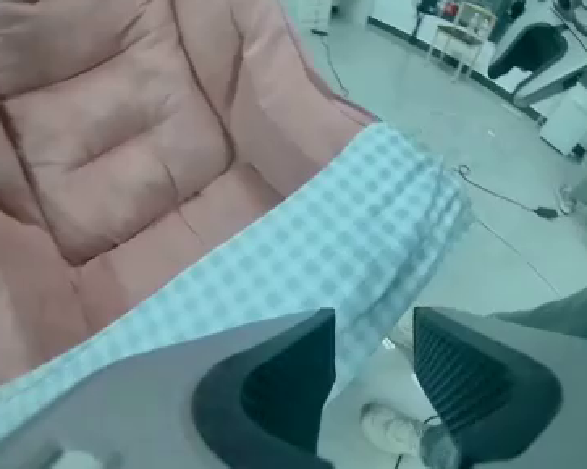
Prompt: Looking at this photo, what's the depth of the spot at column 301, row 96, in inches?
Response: 12.5 in

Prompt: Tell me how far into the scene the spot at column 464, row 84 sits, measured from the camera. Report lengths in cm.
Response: 160.8 cm

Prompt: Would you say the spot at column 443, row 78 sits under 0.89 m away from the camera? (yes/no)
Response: no

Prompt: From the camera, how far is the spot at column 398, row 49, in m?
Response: 1.930 m

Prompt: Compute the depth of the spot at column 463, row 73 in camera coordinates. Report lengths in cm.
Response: 167.8 cm

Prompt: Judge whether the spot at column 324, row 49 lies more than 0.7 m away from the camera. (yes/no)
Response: yes

